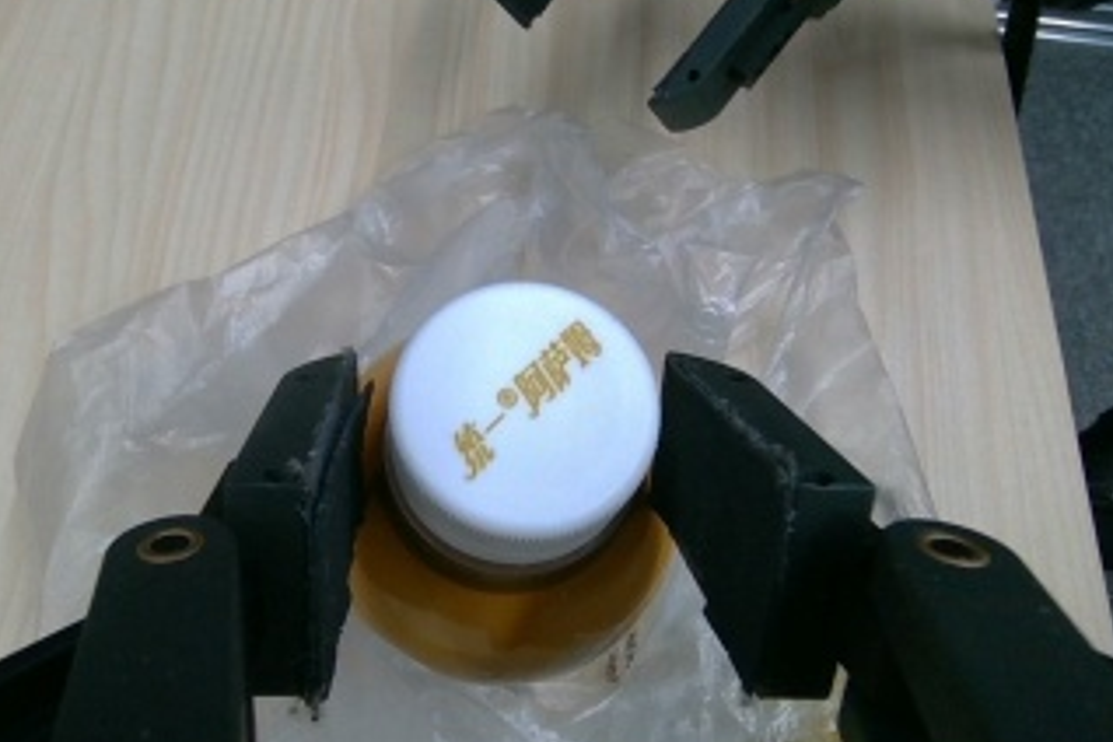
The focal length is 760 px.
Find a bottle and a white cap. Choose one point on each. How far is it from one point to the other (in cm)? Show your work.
Bottle: at (512, 544), depth ≈ 7.8 cm
White cap: at (523, 404), depth ≈ 8.0 cm
Gap in the image plane ≈ 1.4 cm
Depth gap = 8.0 − 7.8 = 0.2 cm
Distance = √(gap in the image plane² + depth gap²) = √(1.4² + 0.2²) = 1.4 cm
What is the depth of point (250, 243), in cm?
28.2
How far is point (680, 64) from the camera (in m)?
0.188
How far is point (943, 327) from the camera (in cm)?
26.7
